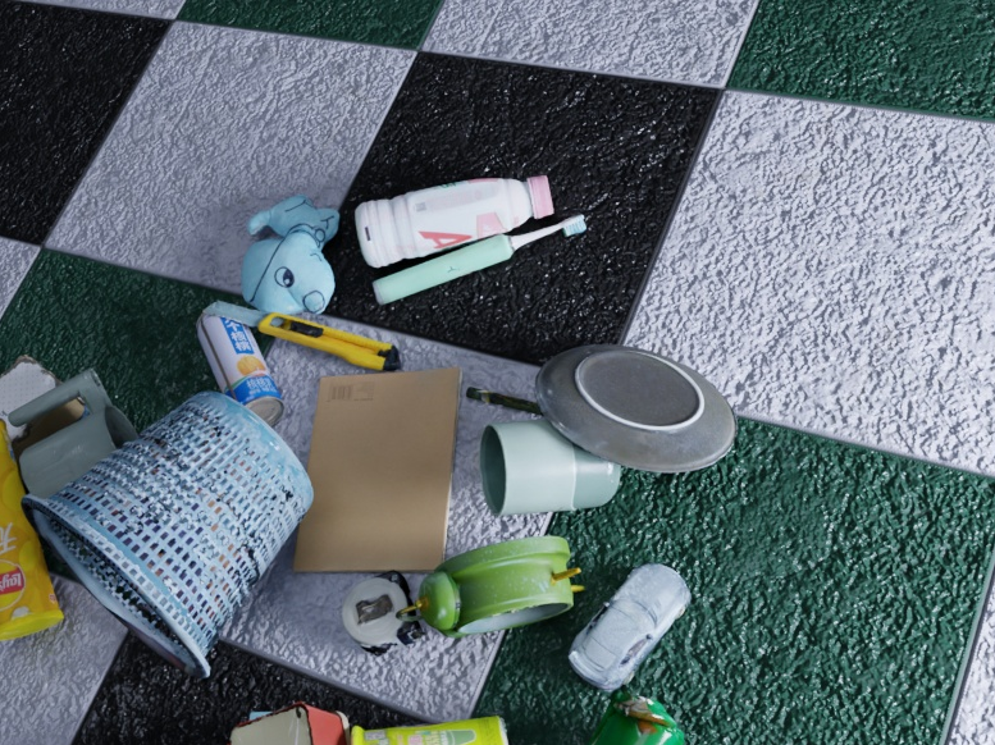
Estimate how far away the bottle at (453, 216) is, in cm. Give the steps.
Edge pixels: (358, 239), (551, 196)
Real span ≈ 20.2 cm
Apparent span = √((551 − 358)² + (239 − 196)²) = 198 px
Focal length ≈ 1180 px
Distance from the camera = focal length × real span / apparent span = 1180 × 20.2 / 198 = 120.4 cm
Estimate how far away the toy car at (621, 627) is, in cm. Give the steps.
Edge pixels: (673, 568), (584, 680)
Real span ≈ 12.0 cm
Apparent span = √((673 − 584)² + (680 − 568)²) = 143 px
Distance from the camera = focal length × real span / apparent span = 1180 × 12.0 / 143 = 99.0 cm
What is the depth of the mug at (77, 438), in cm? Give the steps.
Edge pixels: (23, 483), (126, 416)
Real span ≈ 12.5 cm
Apparent span = √((126 − 23)² + (483 − 416)²) = 123 px
Distance from the camera = focal length × real span / apparent span = 1180 × 12.5 / 123 = 119.9 cm
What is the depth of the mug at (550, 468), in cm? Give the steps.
Edge pixels: (481, 477), (621, 468)
Real span ≈ 12.4 cm
Apparent span = √((621 − 481)² + (477 − 468)²) = 140 px
Distance from the camera = focal length × real span / apparent span = 1180 × 12.4 / 140 = 104.5 cm
